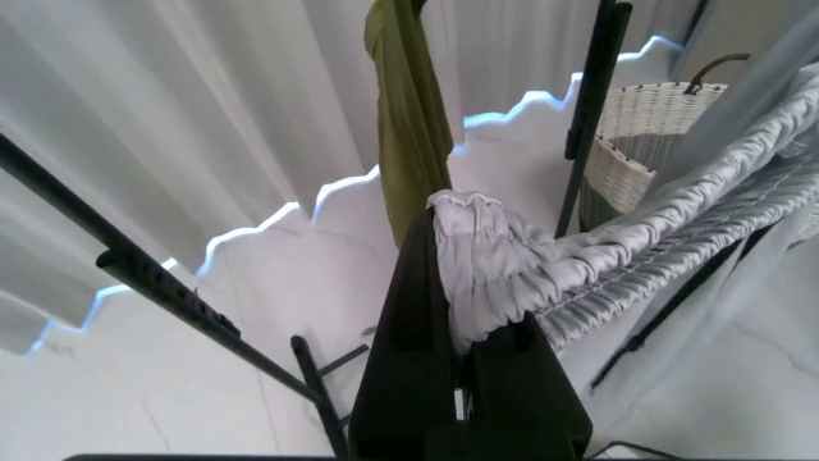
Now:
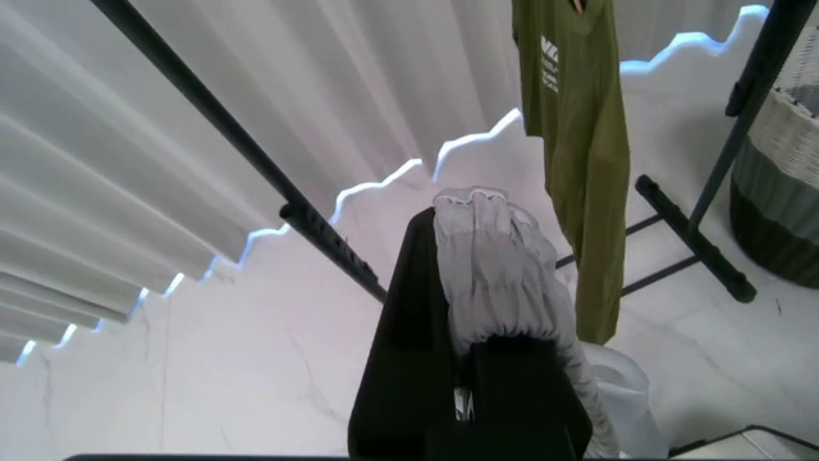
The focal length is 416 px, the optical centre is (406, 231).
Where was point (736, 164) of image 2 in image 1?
[580, 200]
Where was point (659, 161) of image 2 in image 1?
[522, 200]
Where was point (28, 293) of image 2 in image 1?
out of view
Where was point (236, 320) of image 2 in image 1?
[73, 399]
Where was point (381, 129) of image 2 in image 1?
[255, 173]
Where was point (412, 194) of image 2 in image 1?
[290, 239]
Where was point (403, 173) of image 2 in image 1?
[280, 218]
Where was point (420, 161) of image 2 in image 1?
[297, 205]
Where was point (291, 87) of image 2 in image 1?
[145, 125]
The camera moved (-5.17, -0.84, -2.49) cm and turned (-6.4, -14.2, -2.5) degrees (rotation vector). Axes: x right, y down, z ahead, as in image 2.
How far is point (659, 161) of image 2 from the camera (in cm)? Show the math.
Match in image 1: (522, 200)
Lens distortion: small
Corrected for the turn = (522, 200) rotated by (6.4, 14.2, 2.5) degrees = (650, 155)
Parallax in x = 650 - 659 = -9 px, too small to triangulate
Depth by eye ~ 117.9 cm
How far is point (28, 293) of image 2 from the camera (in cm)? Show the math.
Match in image 1: out of view, so can't triangulate
Depth by eye ~ 137.3 cm
